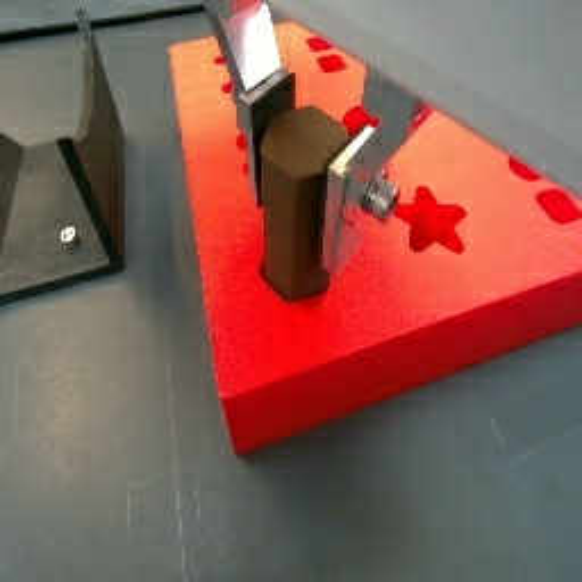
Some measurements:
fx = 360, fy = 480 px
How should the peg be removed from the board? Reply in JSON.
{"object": "peg", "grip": "opposite sides", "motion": "lift straight up", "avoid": "tilting or twisting in the hole"}
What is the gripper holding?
The gripper is holding a brown peg with a hexagonal top.
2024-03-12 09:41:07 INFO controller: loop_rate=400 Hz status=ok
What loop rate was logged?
The logged loop rate was 400 Hz.
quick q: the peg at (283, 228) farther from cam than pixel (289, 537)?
No.
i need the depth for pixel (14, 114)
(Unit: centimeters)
Roughly 31.4 centimeters.
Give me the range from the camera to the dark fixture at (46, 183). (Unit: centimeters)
Roughly 26.0 centimeters.
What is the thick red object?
It is a board with shaped holes cut into it.
